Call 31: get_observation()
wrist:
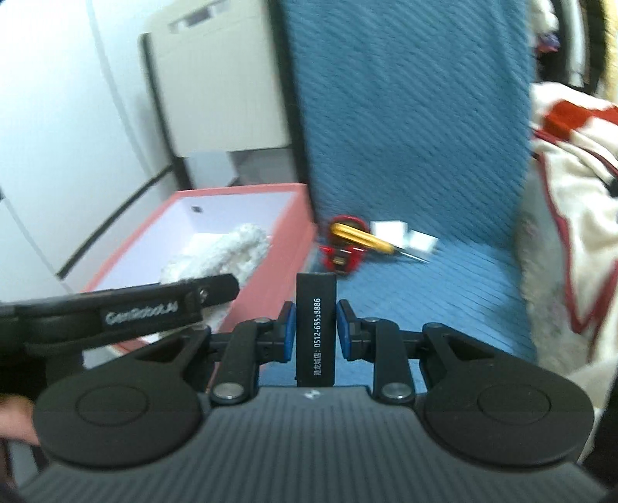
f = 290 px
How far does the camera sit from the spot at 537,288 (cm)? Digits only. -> 30.2
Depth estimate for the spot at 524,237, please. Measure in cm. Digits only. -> 36.0
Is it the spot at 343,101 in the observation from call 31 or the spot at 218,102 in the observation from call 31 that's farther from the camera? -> spot at 218,102 in the observation from call 31
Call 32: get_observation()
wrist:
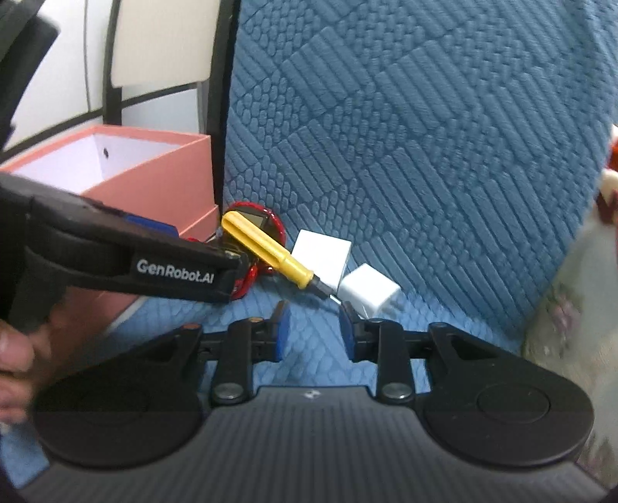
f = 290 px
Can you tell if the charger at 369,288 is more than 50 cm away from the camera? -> No.
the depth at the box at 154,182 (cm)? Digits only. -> 21.2
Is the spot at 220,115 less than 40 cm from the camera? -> Yes.
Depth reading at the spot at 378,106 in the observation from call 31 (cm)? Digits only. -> 34.9
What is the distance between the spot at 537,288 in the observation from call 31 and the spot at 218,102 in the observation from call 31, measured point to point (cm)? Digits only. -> 57.5
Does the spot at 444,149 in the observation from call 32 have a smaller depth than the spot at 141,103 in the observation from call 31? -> Yes.
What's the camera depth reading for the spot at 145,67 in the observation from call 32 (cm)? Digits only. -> 28.8
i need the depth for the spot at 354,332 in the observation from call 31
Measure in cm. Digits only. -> 10.3
